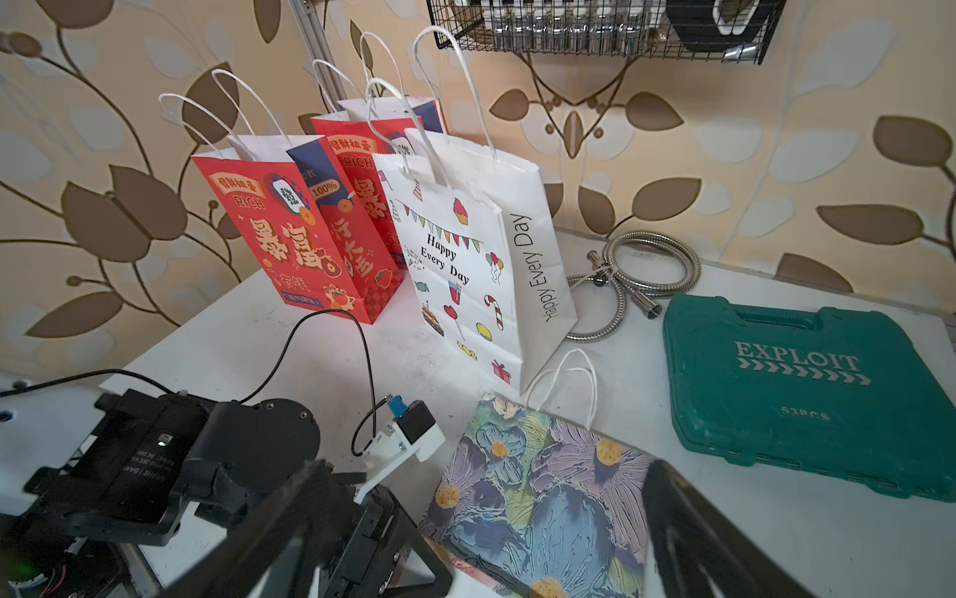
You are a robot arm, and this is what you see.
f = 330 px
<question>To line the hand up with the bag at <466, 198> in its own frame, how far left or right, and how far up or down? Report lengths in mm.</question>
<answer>left 18 millimeters, up 31 millimeters</answer>
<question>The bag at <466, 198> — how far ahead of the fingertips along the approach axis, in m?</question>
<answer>~0.213 meters</answer>
